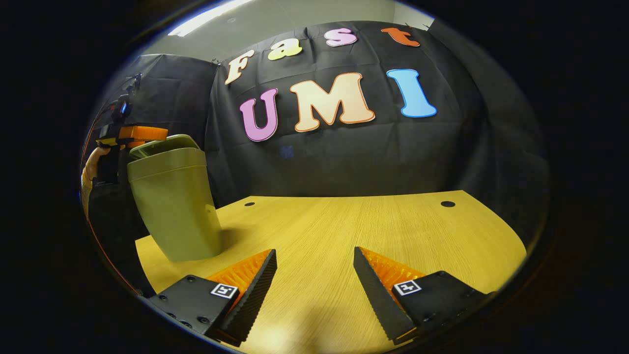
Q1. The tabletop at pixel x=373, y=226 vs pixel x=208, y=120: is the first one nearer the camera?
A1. yes

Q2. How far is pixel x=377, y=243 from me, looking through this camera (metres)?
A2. 0.30 metres

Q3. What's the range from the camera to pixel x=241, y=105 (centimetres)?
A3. 79 centimetres

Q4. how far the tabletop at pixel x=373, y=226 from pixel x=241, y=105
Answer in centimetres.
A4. 100 centimetres

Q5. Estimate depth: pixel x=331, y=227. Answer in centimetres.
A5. 42 centimetres

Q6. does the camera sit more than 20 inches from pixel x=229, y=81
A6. yes

